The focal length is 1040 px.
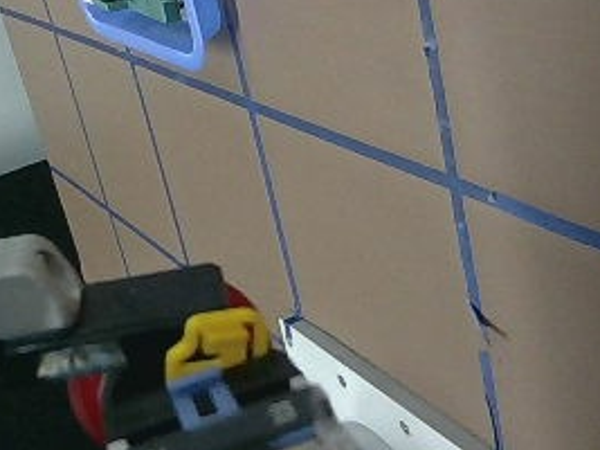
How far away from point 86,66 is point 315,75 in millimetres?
493

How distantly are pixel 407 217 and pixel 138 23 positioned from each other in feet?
1.11

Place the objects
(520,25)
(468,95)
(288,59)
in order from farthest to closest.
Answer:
1. (288,59)
2. (468,95)
3. (520,25)

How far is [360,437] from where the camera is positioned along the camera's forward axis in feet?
2.62

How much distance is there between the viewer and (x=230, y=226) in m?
0.92

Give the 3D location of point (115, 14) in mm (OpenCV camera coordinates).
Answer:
(-164, -187, 907)

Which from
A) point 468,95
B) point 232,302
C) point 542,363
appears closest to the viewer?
point 232,302

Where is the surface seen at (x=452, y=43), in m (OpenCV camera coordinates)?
(0.078, -0.092, 0.534)

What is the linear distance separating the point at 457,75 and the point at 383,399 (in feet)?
0.97

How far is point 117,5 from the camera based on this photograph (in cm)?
82.5

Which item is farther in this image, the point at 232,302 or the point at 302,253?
the point at 302,253

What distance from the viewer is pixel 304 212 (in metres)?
0.77

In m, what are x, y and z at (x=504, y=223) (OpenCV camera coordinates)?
(0.107, -0.001, 0.561)

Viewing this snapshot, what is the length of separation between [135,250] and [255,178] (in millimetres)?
419

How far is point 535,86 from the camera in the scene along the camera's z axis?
49.2 centimetres

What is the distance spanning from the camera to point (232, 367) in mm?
167

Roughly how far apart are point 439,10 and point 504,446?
0.28 metres

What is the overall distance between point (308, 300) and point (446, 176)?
0.27m

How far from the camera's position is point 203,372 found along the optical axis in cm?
16.7

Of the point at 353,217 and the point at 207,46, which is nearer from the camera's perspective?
the point at 353,217

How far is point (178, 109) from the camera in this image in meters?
0.92

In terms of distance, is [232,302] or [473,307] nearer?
[232,302]

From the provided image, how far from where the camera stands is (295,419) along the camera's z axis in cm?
16.0
